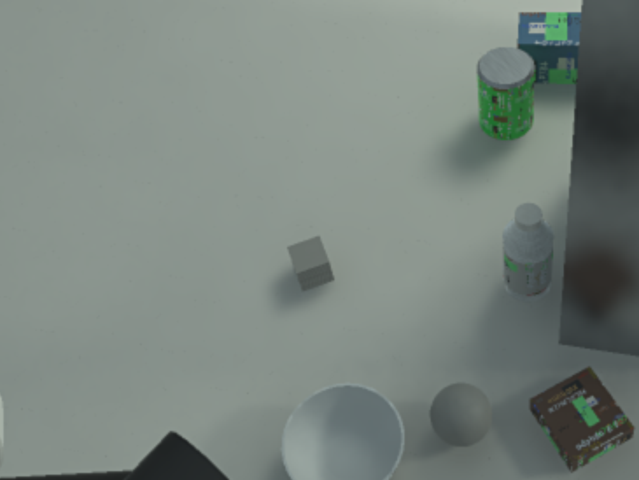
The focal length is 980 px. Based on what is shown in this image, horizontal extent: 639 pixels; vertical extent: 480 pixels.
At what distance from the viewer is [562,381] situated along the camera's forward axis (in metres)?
1.065

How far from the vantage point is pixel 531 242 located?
42.10 inches

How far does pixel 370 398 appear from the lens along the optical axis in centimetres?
108.5

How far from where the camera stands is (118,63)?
1.499 metres

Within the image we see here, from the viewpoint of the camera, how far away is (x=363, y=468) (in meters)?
1.074

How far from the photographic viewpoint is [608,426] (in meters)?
1.027
